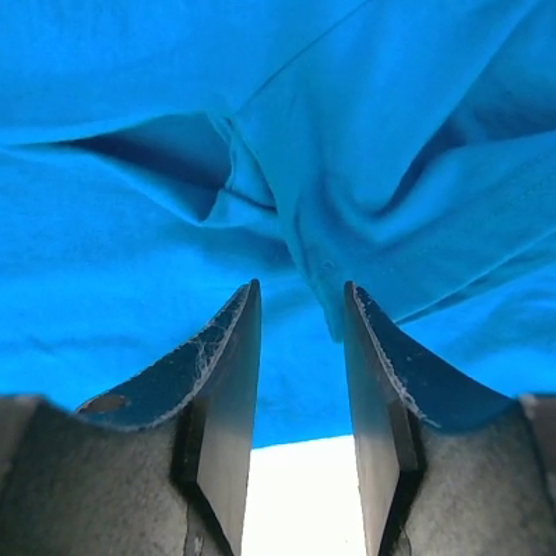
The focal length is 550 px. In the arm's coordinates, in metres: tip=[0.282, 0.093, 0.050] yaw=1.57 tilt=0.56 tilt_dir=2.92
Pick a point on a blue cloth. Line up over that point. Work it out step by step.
Blue cloth: at (470, 102)
Spot straight below the gripper: (291, 270)
Gap right in the image ~ 0.059 m
Gap up in the image ~ 0.048 m
Image right, in the arm's axes = (cos(yaw), sin(yaw)) = (cos(1.57), sin(1.57)) = (0.001, 1.000)
Image up, in the arm's axes = (-sin(yaw), cos(yaw)) = (-1.000, 0.001)
Move = gap right * image right + gap up * image up = 0.059 * (0.001, 1.000) + 0.048 * (-1.000, 0.001) = (-0.048, 0.059) m
Target = tip + move = (0.282, 0.093) + (-0.048, 0.059) = (0.234, 0.152) m
Distance to move = sqrt((-0.048)**2 + 0.059**2) = 0.076 m
Lined up to begin with (within 0.02 m)? 0.076 >= 0.02, so no
